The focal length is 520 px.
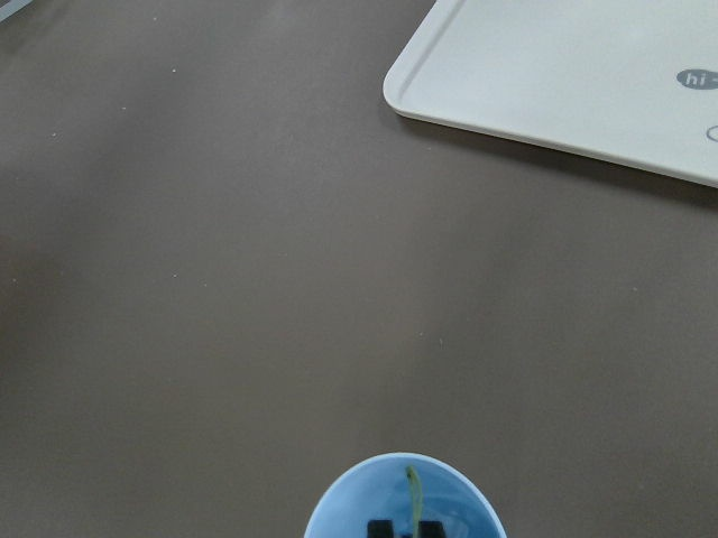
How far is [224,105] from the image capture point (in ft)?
1.566

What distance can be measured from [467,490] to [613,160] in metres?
0.216

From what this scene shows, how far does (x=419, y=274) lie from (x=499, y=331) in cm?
6.2

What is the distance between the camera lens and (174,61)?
1.788 ft

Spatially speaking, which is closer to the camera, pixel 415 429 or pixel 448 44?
pixel 415 429

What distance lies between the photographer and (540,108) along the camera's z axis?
347 mm

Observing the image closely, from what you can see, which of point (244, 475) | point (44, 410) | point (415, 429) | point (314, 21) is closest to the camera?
point (415, 429)

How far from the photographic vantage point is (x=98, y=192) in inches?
19.10

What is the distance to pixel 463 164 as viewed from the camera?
35.1 centimetres

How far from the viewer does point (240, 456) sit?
31.0 cm

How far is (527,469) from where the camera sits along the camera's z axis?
25.4cm

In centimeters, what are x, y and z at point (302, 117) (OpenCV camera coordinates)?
(-4.8, -12.5, 43.2)

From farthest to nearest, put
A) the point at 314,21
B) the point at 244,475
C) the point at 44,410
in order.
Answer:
the point at 314,21, the point at 44,410, the point at 244,475

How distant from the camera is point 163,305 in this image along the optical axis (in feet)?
1.276

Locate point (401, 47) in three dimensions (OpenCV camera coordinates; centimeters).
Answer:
(3.3, -18.2, 42.9)

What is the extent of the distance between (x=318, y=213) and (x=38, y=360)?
25.3cm

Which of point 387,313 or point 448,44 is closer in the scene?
point 387,313

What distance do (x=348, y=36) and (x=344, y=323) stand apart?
0.901 ft

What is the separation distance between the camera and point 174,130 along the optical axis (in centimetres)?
48.8

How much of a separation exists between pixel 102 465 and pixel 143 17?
516 millimetres

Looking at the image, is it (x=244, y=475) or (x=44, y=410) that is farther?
(x=44, y=410)

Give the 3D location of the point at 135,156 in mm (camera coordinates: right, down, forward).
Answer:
(-213, -105, 491)

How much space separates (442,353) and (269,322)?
0.120 metres
